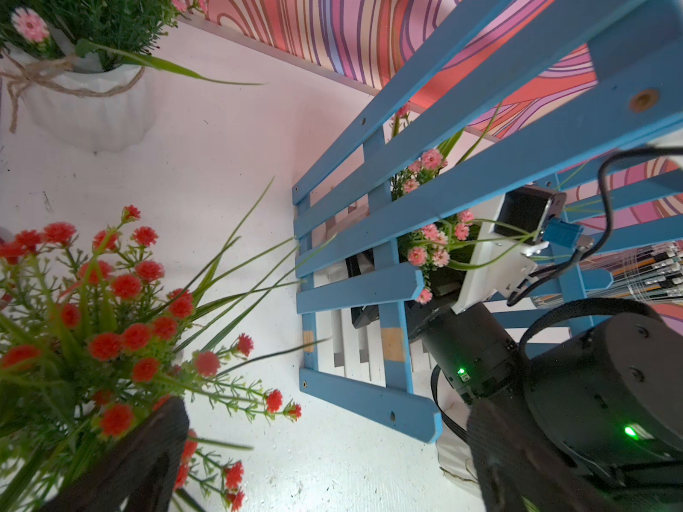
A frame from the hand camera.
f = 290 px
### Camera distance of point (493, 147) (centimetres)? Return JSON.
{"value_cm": 13.1}

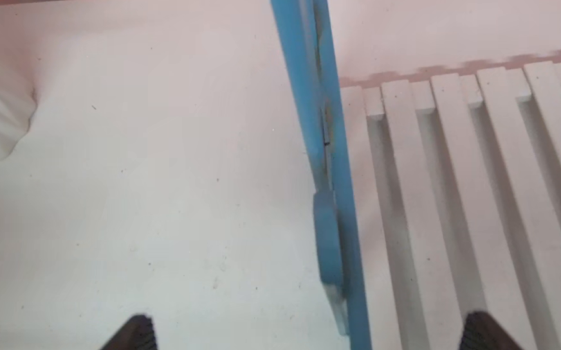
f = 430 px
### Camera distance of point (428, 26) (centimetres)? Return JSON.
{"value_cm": 31.9}

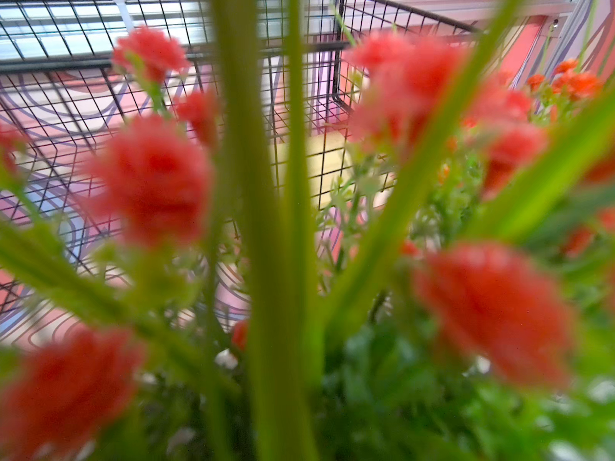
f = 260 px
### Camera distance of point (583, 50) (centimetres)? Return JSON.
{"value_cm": 38.9}

